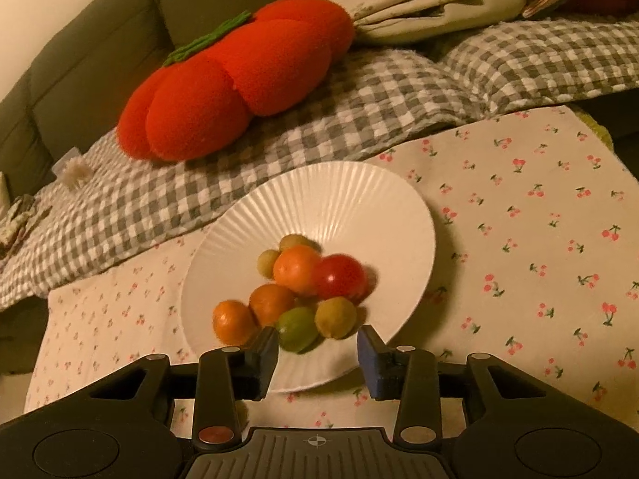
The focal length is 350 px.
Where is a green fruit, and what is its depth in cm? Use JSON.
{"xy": [295, 325], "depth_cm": 21.6}
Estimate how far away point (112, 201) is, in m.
0.431
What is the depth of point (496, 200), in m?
0.259
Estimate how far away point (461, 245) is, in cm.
25.2
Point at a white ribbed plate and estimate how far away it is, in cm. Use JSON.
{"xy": [357, 208], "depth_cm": 28.7}
